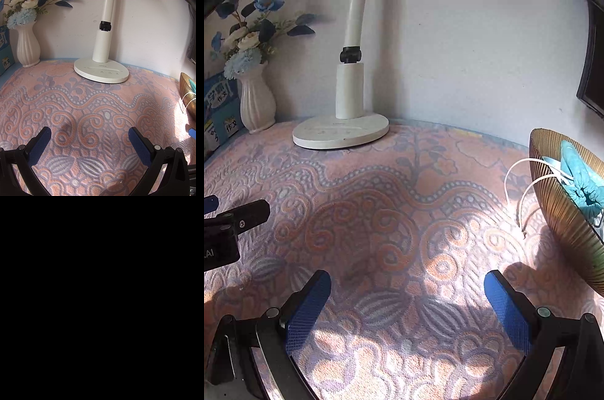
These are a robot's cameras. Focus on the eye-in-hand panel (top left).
Q: Looking at this photo, what's the depth of the white ribbed vase near (28, 46) (m)? Round it.
A: 0.20 meters
Q: Give an estimate of the distance between the white ribbed vase near (28, 46) and pixel (112, 63). Report lengths in m. Round it.
A: 0.29 meters
Q: Distance of the bench near (90, 105) from the lens (m)? Round it.
A: 0.16 meters
